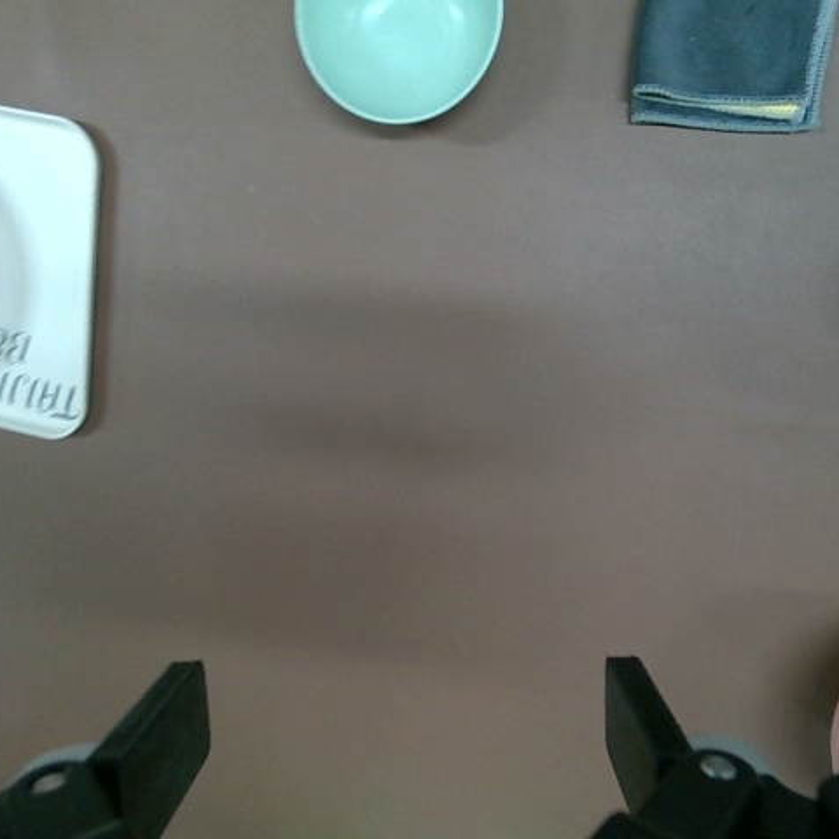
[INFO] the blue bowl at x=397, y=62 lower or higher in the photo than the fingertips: higher
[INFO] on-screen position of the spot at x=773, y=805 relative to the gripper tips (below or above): below
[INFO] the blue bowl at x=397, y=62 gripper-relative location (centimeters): 2.5 left, 27.6 up, 34.6 forward
